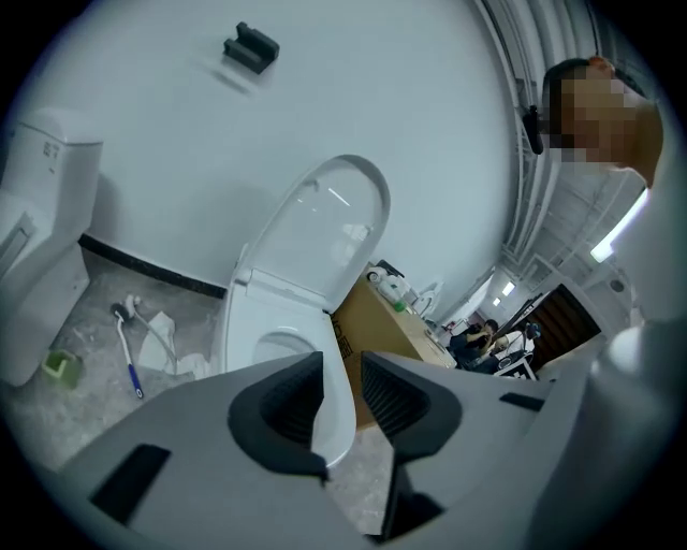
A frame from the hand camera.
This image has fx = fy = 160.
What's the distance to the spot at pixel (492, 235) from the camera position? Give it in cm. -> 179.2
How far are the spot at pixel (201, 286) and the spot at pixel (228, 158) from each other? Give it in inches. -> 25.7
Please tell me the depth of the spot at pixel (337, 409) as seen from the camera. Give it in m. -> 0.365
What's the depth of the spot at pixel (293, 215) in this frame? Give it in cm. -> 44.7
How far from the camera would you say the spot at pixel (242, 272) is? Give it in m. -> 0.431
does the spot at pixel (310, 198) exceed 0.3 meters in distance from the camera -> yes
